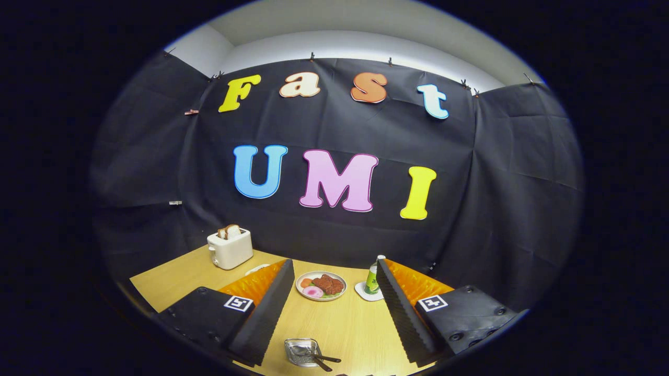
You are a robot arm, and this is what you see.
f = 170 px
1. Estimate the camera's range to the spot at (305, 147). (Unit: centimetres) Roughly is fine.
76 centimetres.
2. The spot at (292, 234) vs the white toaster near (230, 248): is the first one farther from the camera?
Yep.
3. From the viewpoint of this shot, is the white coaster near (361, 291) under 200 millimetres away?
Nope.
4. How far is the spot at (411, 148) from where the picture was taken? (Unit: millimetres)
711 millimetres.
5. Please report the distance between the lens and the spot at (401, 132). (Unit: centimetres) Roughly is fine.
70 centimetres.
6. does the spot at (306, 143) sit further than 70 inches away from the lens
Nope.
